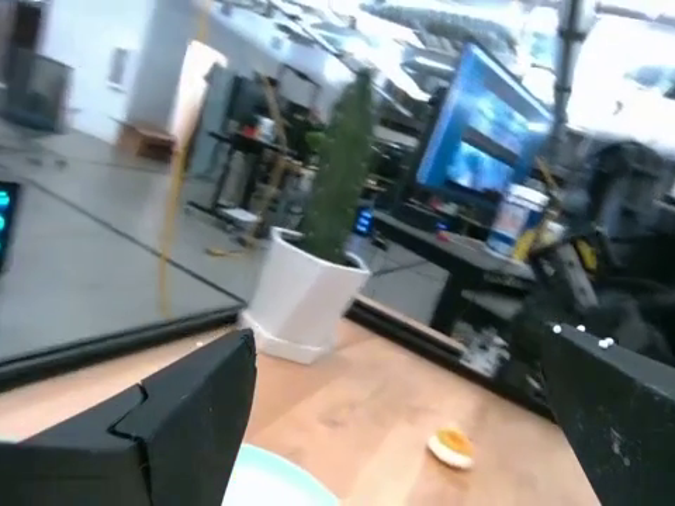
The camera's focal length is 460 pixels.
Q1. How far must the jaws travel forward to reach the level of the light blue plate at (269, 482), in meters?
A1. about 0.171 meters

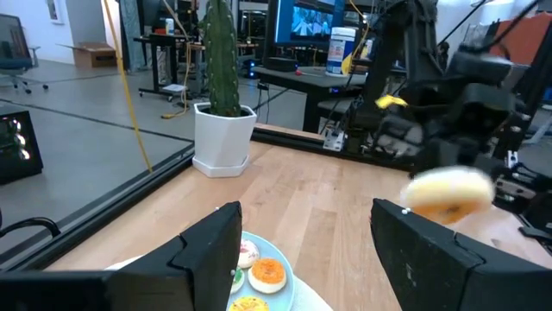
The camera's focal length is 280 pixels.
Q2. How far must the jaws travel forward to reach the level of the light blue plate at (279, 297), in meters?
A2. about 0.169 meters

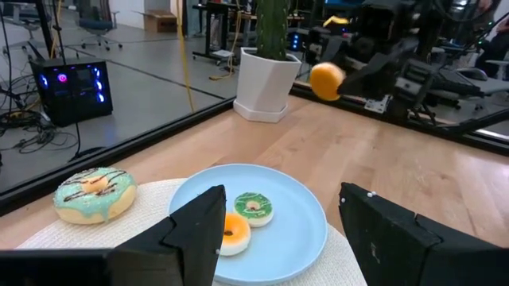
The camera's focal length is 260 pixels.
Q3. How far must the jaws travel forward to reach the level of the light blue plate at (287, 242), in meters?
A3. about 0.144 meters

